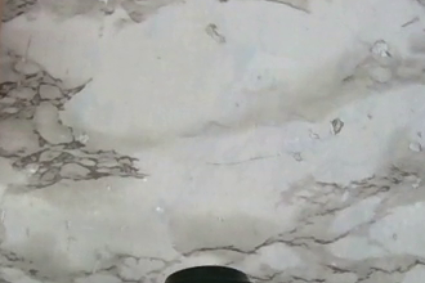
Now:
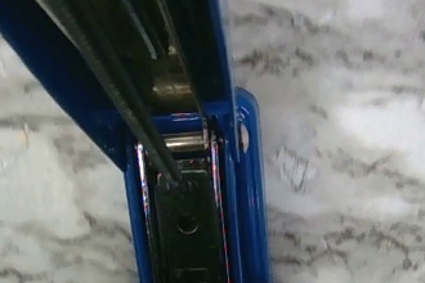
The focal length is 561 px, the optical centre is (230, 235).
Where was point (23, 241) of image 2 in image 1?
out of view
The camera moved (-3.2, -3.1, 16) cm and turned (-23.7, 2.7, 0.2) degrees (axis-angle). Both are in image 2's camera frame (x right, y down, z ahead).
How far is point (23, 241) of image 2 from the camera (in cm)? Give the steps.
Same point in image 1: out of view, so can't triangulate
Estimated depth ≈ 14.5 cm
